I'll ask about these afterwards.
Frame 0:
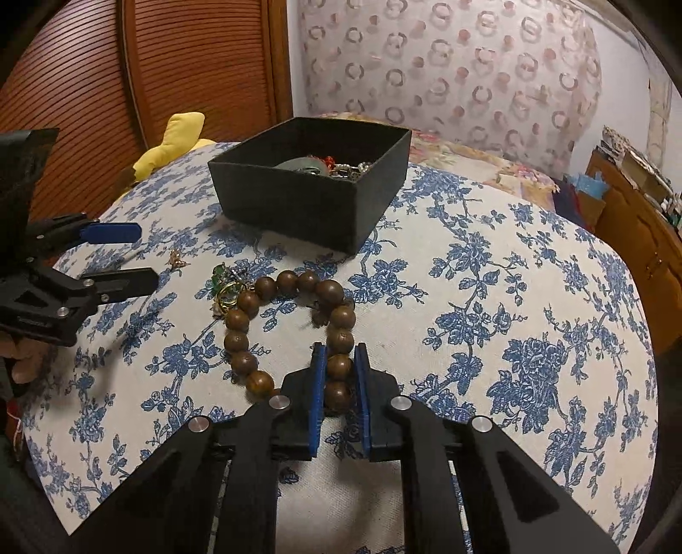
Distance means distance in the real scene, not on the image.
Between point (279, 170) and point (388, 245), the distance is 3.6 inches.
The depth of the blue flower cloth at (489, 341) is 5.2 inches.
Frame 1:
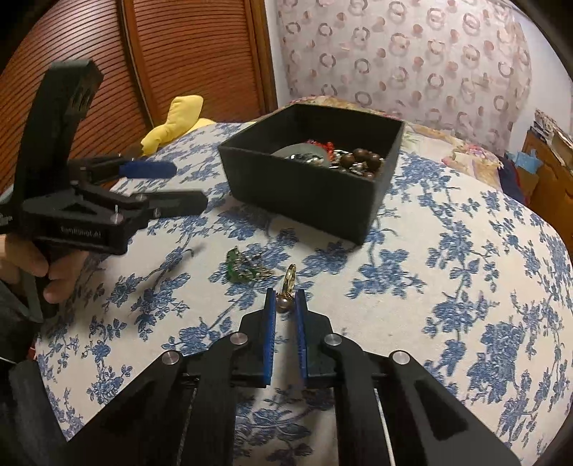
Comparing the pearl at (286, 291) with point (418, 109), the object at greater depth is point (418, 109).
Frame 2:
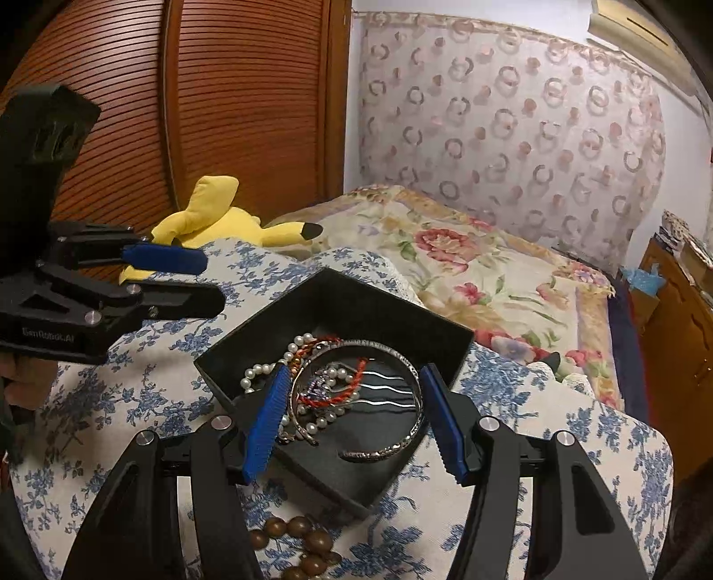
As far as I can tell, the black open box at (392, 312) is 7.7 inches from the camera.
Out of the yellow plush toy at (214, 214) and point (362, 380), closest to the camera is point (362, 380).
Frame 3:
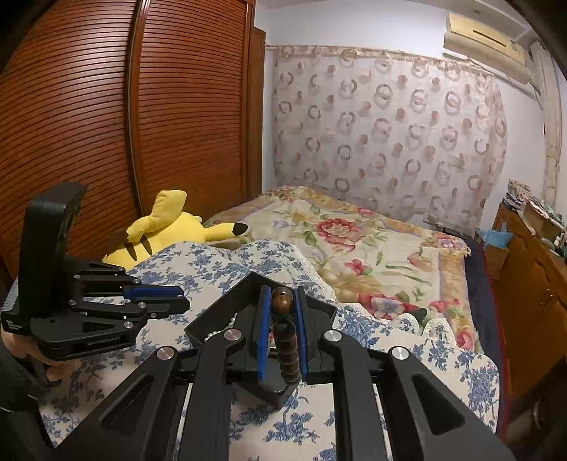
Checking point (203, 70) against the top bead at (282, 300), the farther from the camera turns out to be point (203, 70).
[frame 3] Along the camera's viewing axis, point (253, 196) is 63.0 inches out.
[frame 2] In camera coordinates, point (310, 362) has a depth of 4.9 inches.
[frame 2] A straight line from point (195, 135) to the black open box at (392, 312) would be 33.4 inches long.
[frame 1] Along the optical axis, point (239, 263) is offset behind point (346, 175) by 1.5 inches.
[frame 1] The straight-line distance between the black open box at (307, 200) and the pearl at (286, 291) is 2.5 inches.
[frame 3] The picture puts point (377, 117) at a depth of 61.4 inches.
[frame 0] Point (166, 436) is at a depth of 3.9 inches.
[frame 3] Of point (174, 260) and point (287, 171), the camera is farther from point (287, 171).
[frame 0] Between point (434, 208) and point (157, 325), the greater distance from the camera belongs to point (434, 208).
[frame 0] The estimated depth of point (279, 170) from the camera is 5.8 inches.
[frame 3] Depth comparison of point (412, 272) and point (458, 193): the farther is point (458, 193).
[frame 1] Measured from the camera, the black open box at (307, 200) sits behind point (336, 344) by 2.9 inches.
